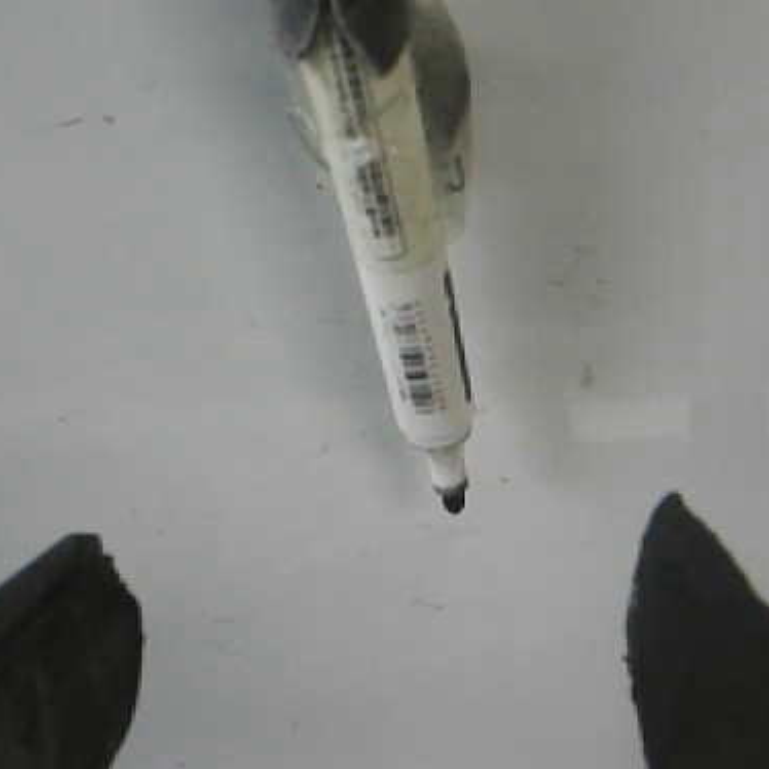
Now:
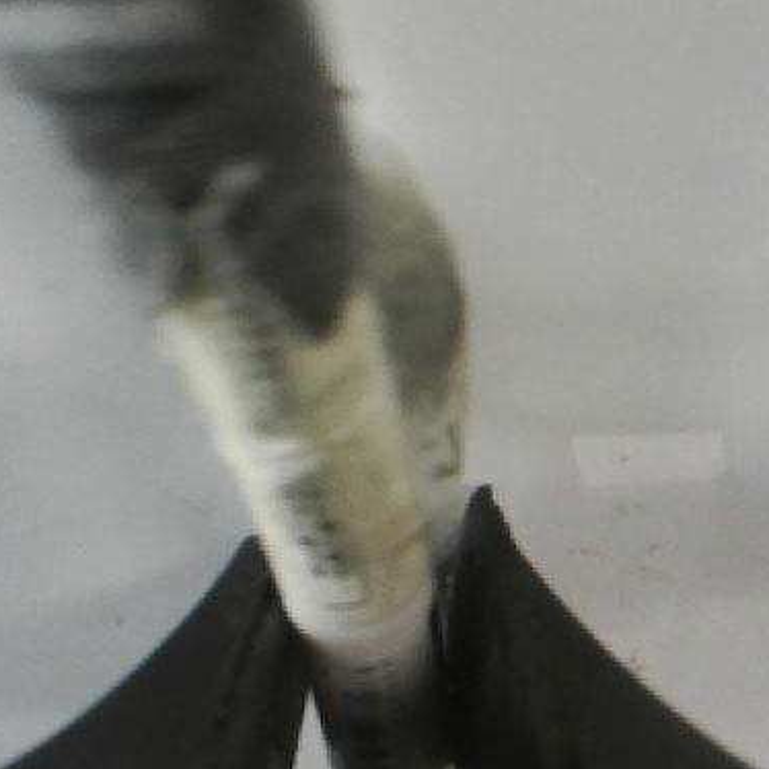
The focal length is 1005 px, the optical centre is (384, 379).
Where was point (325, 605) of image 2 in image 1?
[380, 258]
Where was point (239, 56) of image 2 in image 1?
out of view
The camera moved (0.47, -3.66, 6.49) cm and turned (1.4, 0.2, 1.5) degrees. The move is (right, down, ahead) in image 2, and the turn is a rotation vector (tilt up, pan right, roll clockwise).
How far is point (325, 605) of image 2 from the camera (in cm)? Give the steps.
Same point in image 1: (380, 258)
Lens distortion: small
Corrected for the turn = (380, 258) rotated by (-1.4, -0.2, -1.5) degrees = (374, 283)
Disparity in y = 283 - 605 = -322 px
Pixels from centre = 283 - 379 = -96 px
Depth = (focal length · move down - pixels from centre · move ahead) / disparity = (1005 · (-3.66) - (-96) · 6.49) / (-322) = (-3678.3 - (-623.04)) / (-322) = -3055.26 / (-322) = 9.5 cm
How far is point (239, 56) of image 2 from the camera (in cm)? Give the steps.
Same point in image 1: out of view, so can't triangulate
Estimated depth ≈ 8.1 cm
